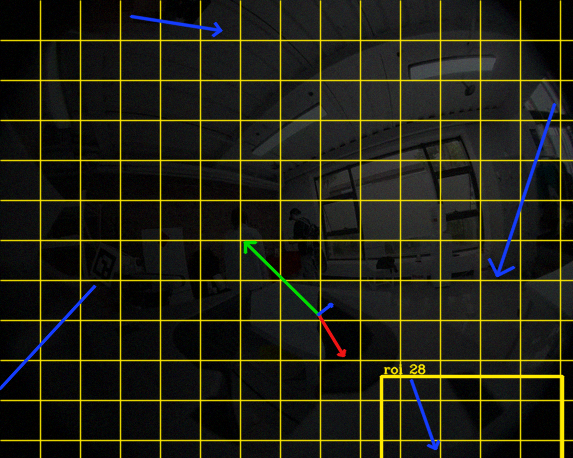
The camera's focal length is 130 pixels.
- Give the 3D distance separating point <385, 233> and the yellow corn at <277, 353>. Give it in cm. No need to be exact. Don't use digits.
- three hundred seven centimetres
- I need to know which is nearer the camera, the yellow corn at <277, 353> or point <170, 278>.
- point <170, 278>
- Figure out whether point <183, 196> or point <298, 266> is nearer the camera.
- point <183, 196>
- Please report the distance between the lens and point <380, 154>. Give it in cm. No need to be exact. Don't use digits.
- two hundred thirty-seven centimetres
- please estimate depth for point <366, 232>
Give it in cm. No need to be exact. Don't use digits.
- two hundred seventy-nine centimetres
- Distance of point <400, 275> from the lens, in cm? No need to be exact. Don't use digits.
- one hundred ninety-five centimetres
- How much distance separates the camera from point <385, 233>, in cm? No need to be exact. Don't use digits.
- two hundred fifty-three centimetres
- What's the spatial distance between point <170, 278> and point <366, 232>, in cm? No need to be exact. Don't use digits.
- three hundred twenty-eight centimetres
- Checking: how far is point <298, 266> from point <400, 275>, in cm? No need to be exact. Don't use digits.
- two hundred fifteen centimetres
